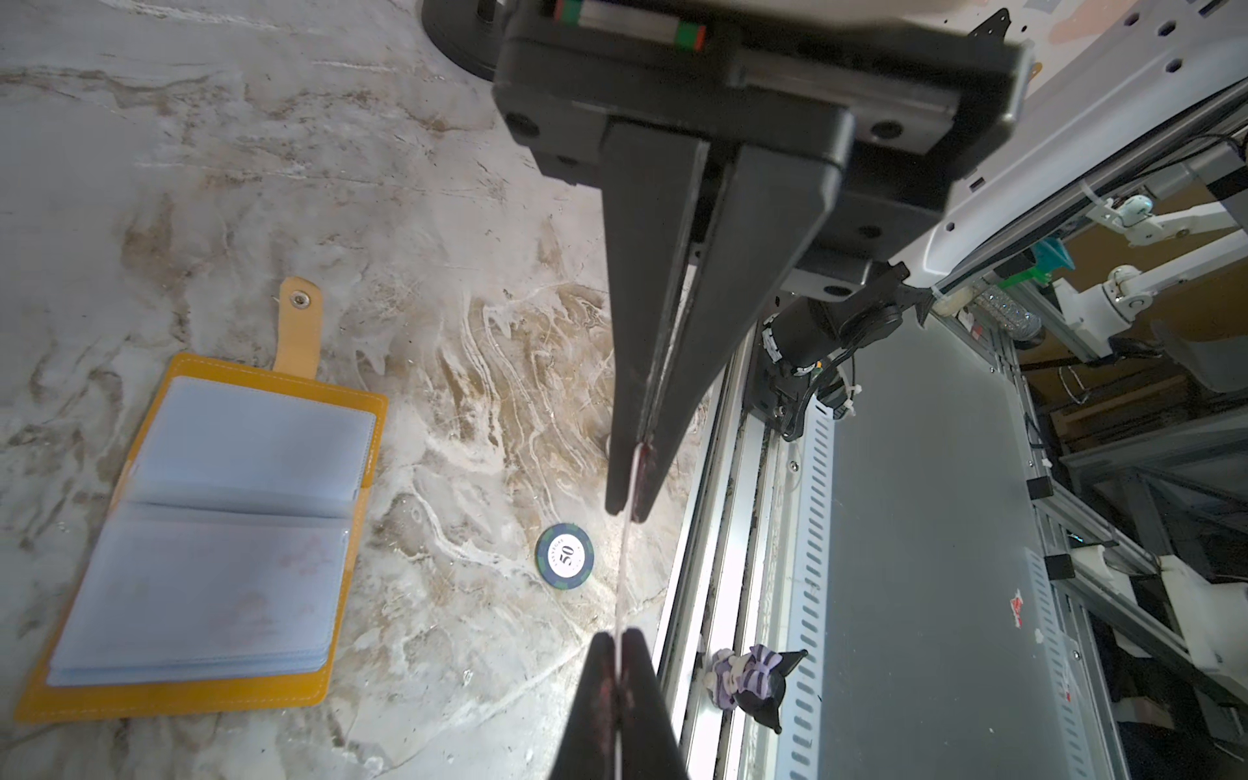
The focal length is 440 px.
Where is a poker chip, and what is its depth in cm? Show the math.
Position in the image: (565, 548)
Endpoints: (535, 556), (593, 556)
Size in the image = 593 - 535 = 58 px
Physical size ≈ 3.9 cm
Depth = focal length × physical size / size in the image = 440 × 3.9 / 58 = 29.6 cm
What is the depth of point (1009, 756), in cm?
41.5
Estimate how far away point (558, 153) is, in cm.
10.2
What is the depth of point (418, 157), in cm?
36.8
